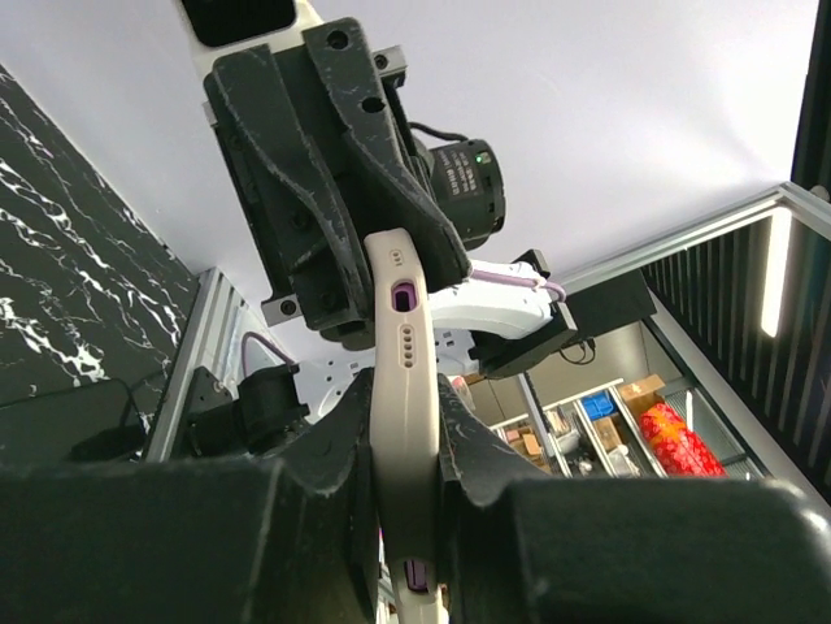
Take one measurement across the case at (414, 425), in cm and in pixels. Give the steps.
Actual span ≈ 1.3 cm
Endpoints: (369, 427), (439, 425)
Span in the image = √((439 − 369)² + (427 − 425)²) = 70 px
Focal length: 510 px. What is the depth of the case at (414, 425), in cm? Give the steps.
Distance = focal length × actual span ÷ span in the image = 510 × 1.3 ÷ 70 = 9.5 cm
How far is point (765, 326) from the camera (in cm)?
326.7
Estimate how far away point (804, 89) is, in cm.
75.0
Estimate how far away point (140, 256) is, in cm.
62.7
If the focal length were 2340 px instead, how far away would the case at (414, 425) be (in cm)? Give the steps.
Distance = focal length × actual span ÷ span in the image = 2340 × 1.3 ÷ 70 = 43.5 cm
